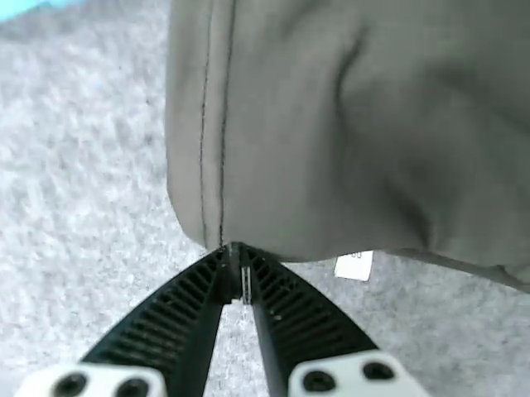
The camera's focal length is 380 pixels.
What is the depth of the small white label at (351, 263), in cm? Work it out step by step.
True span ≈ 1.6 cm
Edges: (336, 261), (371, 266)
Apparent span = √((371 − 336)² + (266 − 261)²) = 35 px
Distance = focal length × true span ÷ apparent span = 380 × 1.6 ÷ 35 = 17.4 cm
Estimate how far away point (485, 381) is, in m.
0.200
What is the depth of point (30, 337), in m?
0.178
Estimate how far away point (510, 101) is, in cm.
12.0
